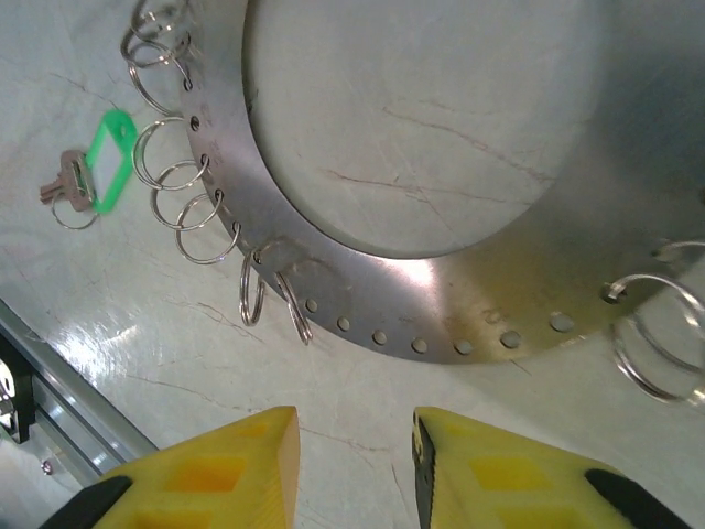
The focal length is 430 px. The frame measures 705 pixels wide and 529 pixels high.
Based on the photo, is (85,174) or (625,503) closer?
(625,503)

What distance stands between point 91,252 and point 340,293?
0.444 feet

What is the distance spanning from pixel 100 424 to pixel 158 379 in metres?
0.082

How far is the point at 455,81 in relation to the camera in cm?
9.1

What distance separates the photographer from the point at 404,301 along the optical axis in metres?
0.110

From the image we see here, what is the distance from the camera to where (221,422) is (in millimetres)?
169

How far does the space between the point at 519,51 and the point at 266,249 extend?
0.084 m

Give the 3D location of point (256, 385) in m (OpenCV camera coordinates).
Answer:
(-0.032, 0.042, 0.151)

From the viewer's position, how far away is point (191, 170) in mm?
144

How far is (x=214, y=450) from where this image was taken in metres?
0.072

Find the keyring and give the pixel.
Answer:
(294,310)

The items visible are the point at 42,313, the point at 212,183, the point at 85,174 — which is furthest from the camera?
the point at 42,313

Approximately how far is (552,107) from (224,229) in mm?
101

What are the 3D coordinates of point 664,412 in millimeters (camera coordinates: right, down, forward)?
(63, 29, 85)

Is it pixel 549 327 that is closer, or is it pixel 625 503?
pixel 625 503

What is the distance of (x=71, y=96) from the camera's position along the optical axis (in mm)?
172

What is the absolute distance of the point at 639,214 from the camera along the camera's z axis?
0.259ft

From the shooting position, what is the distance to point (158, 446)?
0.204 m
